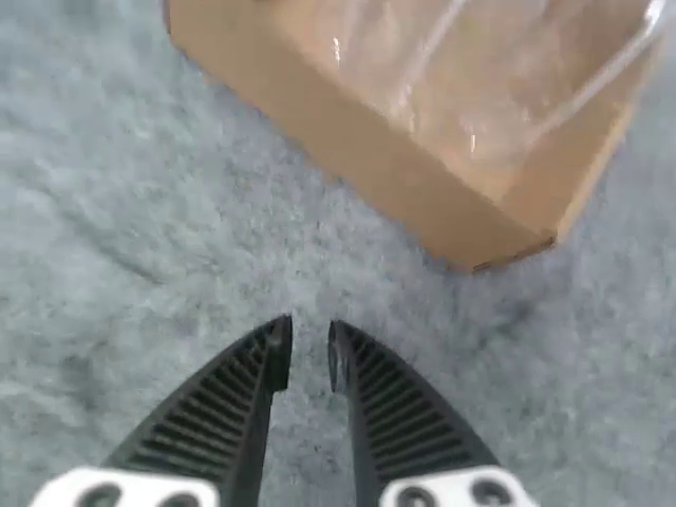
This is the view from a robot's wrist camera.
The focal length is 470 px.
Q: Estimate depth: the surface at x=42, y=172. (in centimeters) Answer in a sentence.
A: In this image, the depth of the surface at x=42, y=172 is roughly 16.3 centimeters.
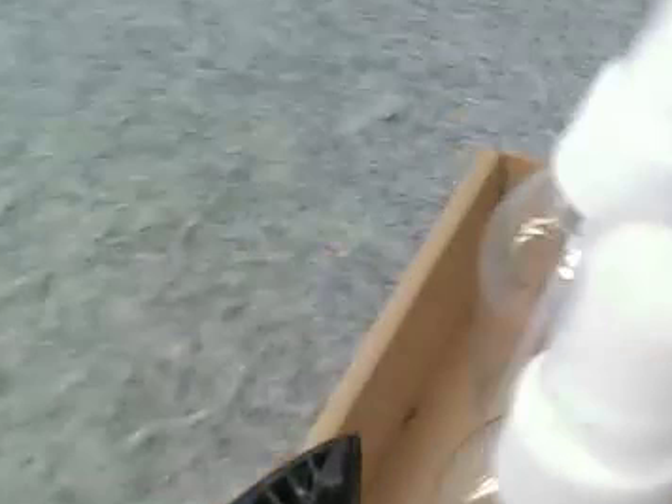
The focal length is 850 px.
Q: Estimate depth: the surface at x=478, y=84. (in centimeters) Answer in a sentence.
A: In this image, the depth of the surface at x=478, y=84 is roughly 38.7 centimeters.
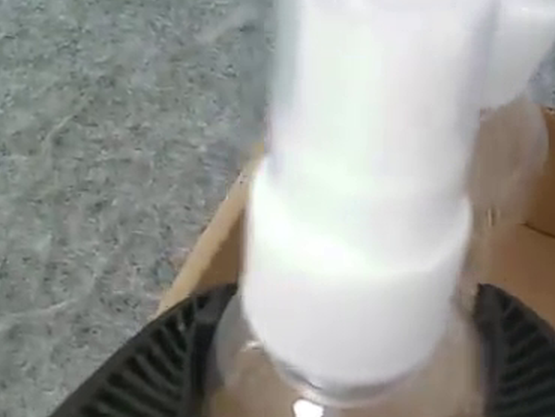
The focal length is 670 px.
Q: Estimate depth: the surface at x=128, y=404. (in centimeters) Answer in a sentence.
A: In this image, the depth of the surface at x=128, y=404 is roughly 10.0 centimeters.
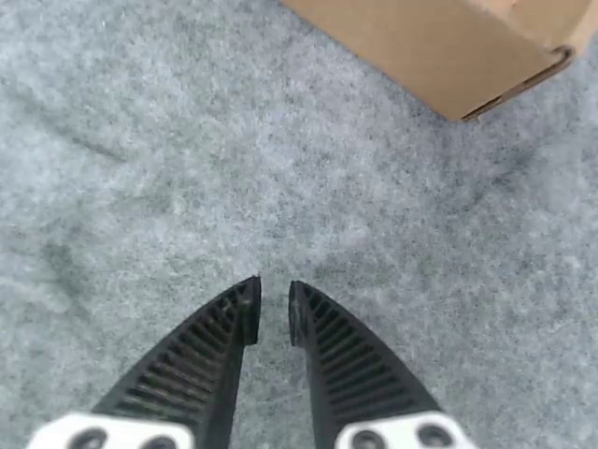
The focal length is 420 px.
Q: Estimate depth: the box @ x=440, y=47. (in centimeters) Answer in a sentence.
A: In this image, the depth of the box @ x=440, y=47 is roughly 12.5 centimeters.
